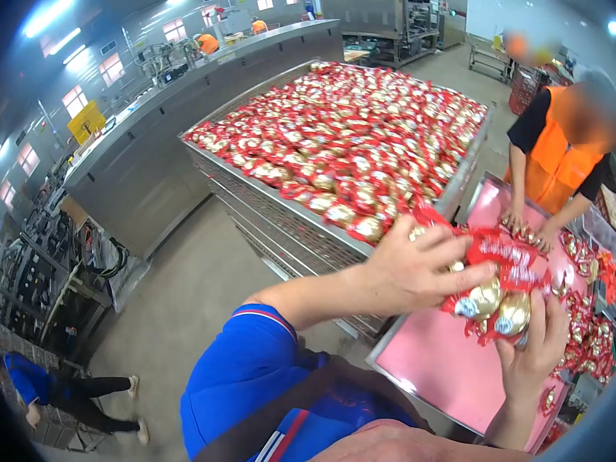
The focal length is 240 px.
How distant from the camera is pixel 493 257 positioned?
0.185 metres

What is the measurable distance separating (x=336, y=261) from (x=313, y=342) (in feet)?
3.965

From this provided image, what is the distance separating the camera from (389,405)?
267mm

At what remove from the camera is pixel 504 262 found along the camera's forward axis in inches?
7.03

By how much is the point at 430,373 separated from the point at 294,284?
0.589 m

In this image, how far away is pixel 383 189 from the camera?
0.424m

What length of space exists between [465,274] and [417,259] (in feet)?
0.160

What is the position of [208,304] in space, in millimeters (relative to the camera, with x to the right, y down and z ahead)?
(-885, 640, 1893)

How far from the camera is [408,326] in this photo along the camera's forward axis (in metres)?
0.637

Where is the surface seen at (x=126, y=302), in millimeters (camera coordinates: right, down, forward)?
(-1787, 682, 1736)

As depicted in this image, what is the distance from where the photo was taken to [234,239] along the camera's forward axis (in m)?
2.085

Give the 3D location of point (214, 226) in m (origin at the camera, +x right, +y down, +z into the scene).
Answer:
(-0.893, -0.041, 2.144)

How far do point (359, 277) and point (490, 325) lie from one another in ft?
0.505

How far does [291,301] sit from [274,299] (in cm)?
3.4

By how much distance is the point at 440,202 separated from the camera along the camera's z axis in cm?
37.7

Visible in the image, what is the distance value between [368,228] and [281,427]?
0.315 meters

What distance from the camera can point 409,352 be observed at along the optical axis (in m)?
0.610

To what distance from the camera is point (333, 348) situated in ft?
4.550
